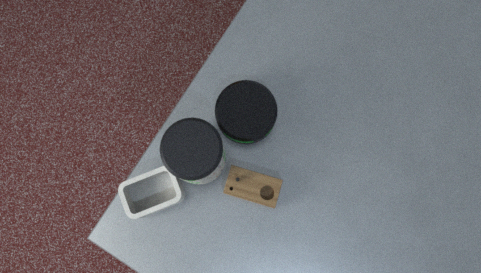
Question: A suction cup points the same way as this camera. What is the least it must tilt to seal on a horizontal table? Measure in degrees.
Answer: 9

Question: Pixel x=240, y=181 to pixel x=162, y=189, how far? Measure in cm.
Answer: 11.0

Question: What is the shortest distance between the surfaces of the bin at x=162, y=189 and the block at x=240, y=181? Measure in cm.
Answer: 5.4

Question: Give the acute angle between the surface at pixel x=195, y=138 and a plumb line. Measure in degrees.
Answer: 90

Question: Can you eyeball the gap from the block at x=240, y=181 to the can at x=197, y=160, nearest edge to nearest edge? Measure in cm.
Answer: 0.9

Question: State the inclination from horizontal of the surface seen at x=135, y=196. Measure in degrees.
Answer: 0

